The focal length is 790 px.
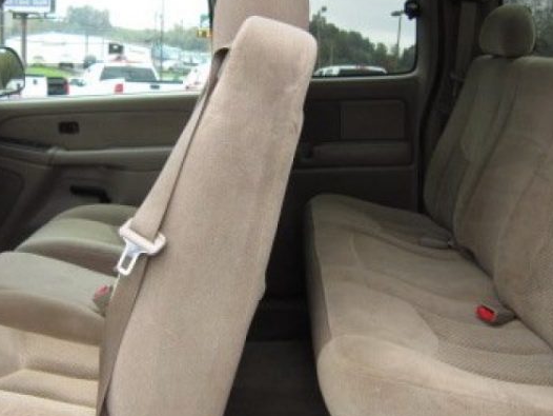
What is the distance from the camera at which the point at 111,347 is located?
1286mm

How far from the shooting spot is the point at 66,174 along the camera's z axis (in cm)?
327

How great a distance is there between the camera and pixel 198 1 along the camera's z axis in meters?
3.20

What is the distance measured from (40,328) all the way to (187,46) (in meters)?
1.82

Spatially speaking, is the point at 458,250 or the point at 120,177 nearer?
the point at 458,250

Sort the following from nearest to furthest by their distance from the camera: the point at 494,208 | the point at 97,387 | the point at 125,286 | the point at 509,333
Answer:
the point at 125,286 → the point at 97,387 → the point at 509,333 → the point at 494,208

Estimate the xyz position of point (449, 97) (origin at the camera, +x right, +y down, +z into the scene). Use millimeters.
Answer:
(707, -451, 3302)

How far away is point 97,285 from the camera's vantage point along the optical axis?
2075 millimetres

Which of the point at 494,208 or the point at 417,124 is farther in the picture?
the point at 417,124

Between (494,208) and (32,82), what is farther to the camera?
(32,82)

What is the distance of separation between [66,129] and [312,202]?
1.09m

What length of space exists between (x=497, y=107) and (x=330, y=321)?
48.3 inches

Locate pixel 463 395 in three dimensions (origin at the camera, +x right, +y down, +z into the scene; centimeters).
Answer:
(33, 33, 140)

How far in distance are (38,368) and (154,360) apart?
0.41 meters

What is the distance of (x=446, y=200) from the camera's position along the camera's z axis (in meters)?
2.90

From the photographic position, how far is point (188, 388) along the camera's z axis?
1270mm

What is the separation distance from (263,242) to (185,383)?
260 mm

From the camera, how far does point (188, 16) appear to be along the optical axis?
321 centimetres

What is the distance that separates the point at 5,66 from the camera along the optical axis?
10.9 feet

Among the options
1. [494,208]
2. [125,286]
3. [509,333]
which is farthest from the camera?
[494,208]

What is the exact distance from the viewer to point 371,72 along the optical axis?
336cm

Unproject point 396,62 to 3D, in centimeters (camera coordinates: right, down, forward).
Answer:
(50, -61, 337)

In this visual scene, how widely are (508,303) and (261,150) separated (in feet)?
3.38
